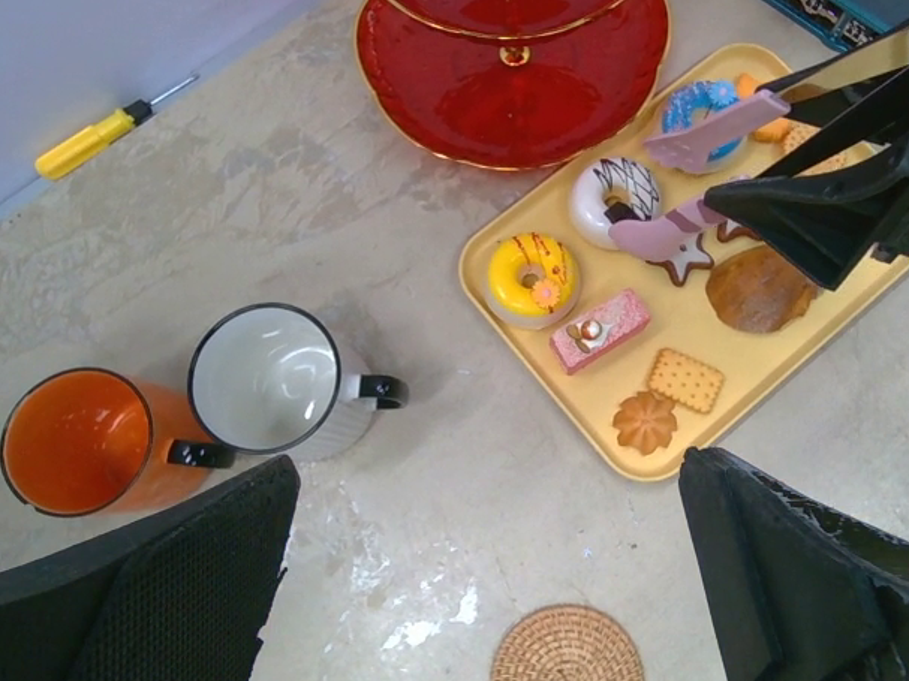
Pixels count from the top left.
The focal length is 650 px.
To slip past the blue donut located at <707, 96> without contact, should the gripper travel along the left or right part of the frame? Return JSON.
Answer:
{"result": "left"}
Suppose a coordinate system puts the orange mug at a lower x than the blue donut located at <707, 96>. Toward which image side, right or left, does x increase? Return JSON.
Answer:
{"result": "right"}
A point one quarter of the way from the orange mug toward the yellow donut located at <535, 280> lies on which side of the orange mug, left or right? Return JSON.
Answer:
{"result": "right"}
If the robot collected items in top-down order as shown in the photo, which of the yellow donut located at <535, 280> or the orange mug would be collected earlier? Return JSON.
Answer:
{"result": "the yellow donut"}
Moving your eyes upward from the bottom of the picture, which do you hit first: the orange mug or the yellow donut located at <535, 280>? Return JSON.
Answer:
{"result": "the orange mug"}
